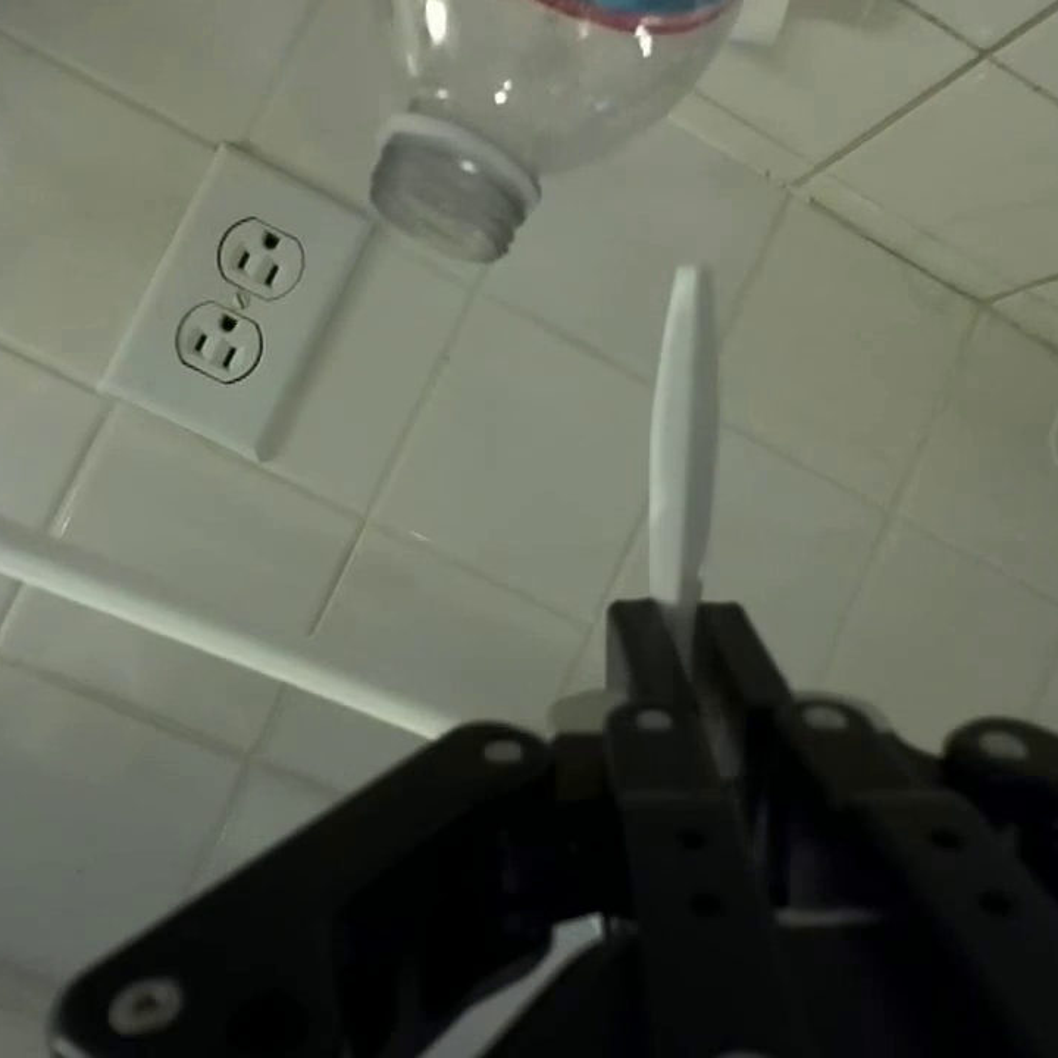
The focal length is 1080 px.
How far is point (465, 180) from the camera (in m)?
0.171
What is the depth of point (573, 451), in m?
0.473
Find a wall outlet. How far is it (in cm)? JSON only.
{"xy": [266, 244], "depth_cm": 44.0}
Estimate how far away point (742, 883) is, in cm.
9.1
